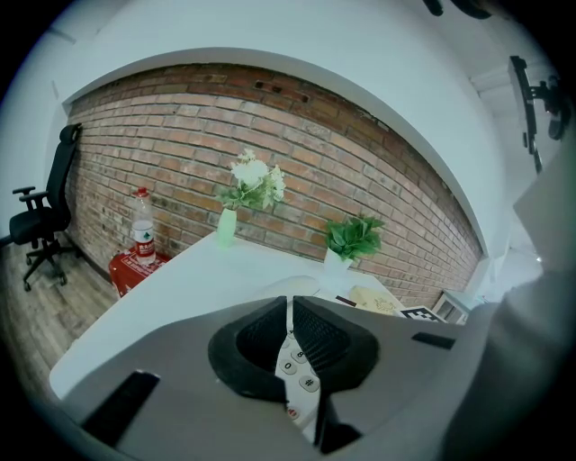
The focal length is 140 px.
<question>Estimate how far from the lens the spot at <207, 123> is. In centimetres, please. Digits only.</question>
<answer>41.3</answer>
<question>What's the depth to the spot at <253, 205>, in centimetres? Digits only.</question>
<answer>40.5</answer>
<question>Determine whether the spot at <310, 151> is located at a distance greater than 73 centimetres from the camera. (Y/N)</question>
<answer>N</answer>
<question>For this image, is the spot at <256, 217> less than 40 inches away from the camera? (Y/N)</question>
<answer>Y</answer>
